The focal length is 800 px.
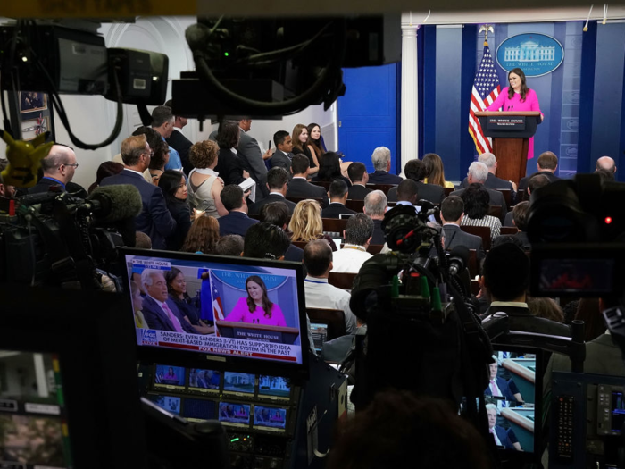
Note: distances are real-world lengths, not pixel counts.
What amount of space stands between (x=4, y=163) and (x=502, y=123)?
275 inches

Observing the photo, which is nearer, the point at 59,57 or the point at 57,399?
the point at 57,399

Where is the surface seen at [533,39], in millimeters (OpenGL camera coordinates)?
(3419, 3012, -12312)

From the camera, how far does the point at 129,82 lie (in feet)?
6.60

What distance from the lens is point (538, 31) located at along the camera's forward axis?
12.2 m

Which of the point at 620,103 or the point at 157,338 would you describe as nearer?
the point at 157,338

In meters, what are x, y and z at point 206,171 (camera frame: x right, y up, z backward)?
(-0.89, 0.53, -6.67)

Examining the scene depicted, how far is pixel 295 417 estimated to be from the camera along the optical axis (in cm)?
254

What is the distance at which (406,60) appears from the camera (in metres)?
12.7

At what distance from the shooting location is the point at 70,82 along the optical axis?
6.15ft

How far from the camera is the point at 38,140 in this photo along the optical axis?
6.07ft

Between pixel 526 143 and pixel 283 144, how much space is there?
325 centimetres

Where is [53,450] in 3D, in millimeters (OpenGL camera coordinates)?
(-331, -276, -1016)

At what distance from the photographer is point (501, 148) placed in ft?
34.3

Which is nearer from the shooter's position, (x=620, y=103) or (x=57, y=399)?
(x=57, y=399)

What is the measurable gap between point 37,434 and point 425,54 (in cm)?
1255

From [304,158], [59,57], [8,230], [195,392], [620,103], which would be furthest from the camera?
[620,103]

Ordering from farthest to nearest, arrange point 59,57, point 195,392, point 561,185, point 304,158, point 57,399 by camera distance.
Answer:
point 304,158 → point 195,392 → point 59,57 → point 561,185 → point 57,399

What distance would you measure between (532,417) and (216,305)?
3.55ft

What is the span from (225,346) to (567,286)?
1433 mm

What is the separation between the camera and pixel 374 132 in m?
13.7

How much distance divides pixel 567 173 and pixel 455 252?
1102 cm

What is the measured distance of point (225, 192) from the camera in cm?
563
